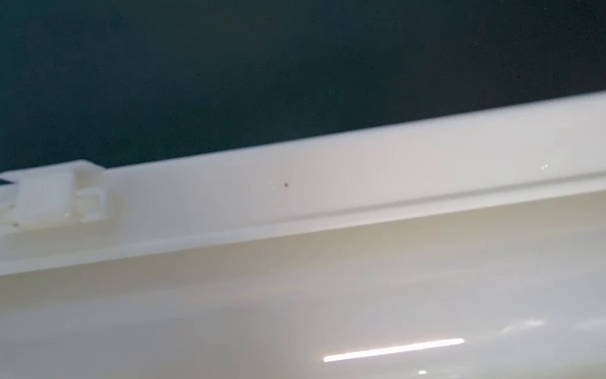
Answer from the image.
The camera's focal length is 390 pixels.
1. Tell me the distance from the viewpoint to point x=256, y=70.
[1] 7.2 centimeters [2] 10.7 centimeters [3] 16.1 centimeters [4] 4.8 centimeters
3
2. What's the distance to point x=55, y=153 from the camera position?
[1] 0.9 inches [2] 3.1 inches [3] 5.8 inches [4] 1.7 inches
3
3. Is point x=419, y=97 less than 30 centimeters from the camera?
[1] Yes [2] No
1
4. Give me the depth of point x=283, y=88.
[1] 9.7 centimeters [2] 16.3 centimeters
2
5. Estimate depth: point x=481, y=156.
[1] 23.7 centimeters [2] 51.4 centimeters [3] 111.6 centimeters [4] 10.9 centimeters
4
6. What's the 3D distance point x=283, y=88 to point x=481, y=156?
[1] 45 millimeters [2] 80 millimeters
2
